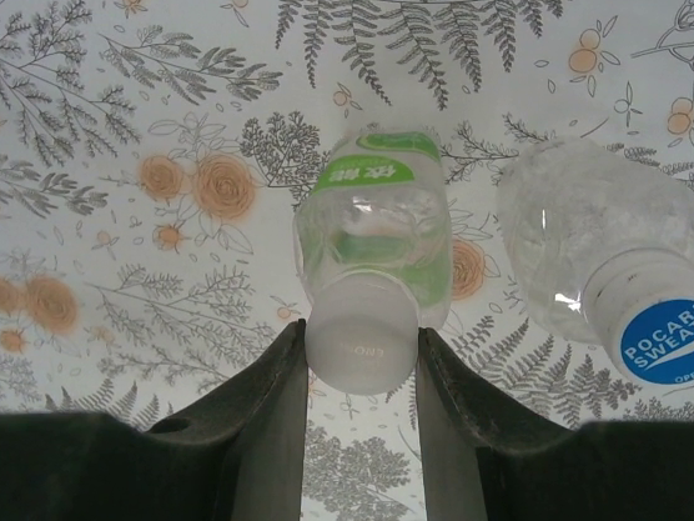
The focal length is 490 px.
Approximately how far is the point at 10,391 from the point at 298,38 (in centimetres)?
36.7

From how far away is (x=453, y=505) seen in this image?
3.16 inches

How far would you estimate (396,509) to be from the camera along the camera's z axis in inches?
14.29

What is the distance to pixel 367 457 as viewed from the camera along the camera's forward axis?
352 millimetres

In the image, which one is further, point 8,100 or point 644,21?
point 8,100

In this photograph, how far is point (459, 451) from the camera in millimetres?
75

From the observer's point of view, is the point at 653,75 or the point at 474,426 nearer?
the point at 474,426

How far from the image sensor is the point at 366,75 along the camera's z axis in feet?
0.871

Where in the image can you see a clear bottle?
(593, 241)

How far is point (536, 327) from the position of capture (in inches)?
11.43

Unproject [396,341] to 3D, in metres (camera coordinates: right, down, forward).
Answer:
(0.014, 0.022, 0.135)

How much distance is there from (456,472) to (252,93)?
0.829ft

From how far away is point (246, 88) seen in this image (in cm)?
28.3

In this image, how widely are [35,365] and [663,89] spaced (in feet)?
1.520

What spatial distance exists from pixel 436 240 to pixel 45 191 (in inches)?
11.22

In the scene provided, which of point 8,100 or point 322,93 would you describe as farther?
point 8,100

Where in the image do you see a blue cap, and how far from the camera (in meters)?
(670,339), 0.115 meters

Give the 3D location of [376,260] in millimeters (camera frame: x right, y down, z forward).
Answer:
(10, 0, 165)

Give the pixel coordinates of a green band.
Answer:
(362, 171)

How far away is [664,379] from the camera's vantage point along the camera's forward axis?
0.119 metres
